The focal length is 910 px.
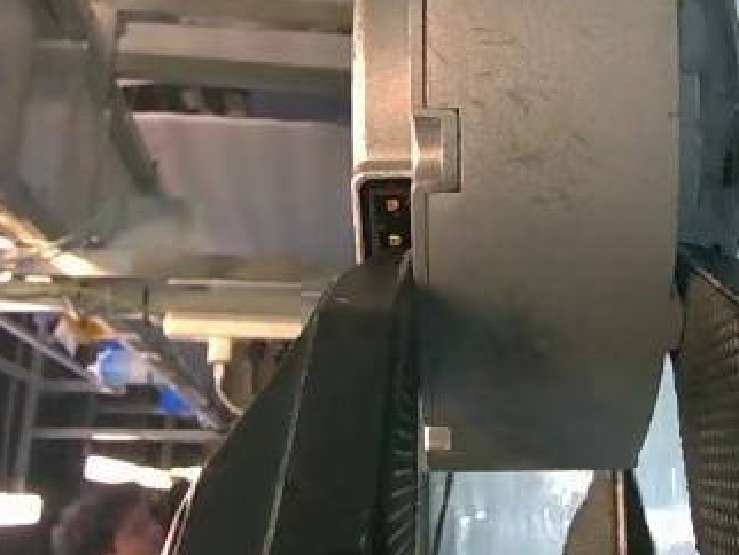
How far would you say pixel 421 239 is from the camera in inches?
3.47

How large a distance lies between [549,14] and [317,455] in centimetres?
4.8

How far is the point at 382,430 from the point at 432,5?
42 millimetres

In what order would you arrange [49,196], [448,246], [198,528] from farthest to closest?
[49,196] > [448,246] > [198,528]

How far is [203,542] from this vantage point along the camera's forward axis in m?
0.066

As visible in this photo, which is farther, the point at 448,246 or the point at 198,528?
the point at 448,246

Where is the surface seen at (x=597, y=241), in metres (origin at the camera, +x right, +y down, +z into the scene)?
(0.022, -0.003, 0.086)

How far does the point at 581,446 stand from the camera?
102 millimetres

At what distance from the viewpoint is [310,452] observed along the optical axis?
0.227 ft

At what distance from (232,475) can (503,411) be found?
37 millimetres

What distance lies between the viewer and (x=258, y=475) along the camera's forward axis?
69 mm

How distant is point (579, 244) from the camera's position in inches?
3.41

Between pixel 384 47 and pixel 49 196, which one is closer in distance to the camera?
pixel 384 47

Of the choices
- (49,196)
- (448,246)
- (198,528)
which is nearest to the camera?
(198,528)

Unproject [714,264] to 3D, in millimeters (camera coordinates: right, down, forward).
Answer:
(34, -1, 87)

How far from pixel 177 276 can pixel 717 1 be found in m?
0.924

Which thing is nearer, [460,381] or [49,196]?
[460,381]

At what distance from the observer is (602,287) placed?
88mm

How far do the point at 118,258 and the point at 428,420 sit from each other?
3.032 ft

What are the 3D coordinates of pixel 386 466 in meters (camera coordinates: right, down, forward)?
(0.001, 0.014, 0.068)

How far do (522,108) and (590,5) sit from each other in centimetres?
1.3

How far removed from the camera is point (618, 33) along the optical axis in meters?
0.085

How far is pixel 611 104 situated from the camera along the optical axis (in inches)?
3.34
